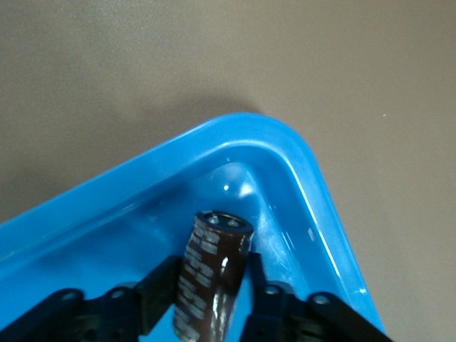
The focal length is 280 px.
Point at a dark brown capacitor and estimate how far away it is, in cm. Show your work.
Location: (212, 276)
Opposite edges: (180, 271), (239, 286)
Size in pixels = sqrt((239 - 180)^2 + (286 - 271)^2) = 61 px
Physical size: about 2.8 cm
Depth = focal length * physical size / size in pixels = 280 * 2.8 / 61 = 12.9 cm
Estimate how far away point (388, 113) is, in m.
0.157
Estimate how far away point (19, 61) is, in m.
0.123
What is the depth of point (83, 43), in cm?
12.6
